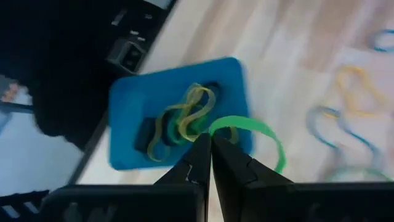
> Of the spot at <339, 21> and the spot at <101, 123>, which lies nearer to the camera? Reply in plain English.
The spot at <339, 21> and the spot at <101, 123> differ in depth, and the closer of them is the spot at <339, 21>.
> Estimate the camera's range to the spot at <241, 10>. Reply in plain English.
The spot at <241, 10> appears at a camera distance of 0.333m.
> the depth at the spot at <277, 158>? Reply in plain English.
The distance between the lens and the spot at <277, 158> is 0.266m.
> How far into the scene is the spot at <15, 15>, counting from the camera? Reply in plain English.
The spot at <15, 15> is at a depth of 0.413m.
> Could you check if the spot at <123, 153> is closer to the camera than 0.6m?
Yes
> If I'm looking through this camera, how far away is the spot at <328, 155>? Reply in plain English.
As far as I can tell, the spot at <328, 155> is 0.251m from the camera.
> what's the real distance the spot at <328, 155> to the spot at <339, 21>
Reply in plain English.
As the crow flies, the spot at <328, 155> to the spot at <339, 21> is 0.190m.
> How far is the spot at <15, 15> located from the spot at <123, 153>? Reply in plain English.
The spot at <123, 153> lies at a distance from the spot at <15, 15> of about 0.395m.
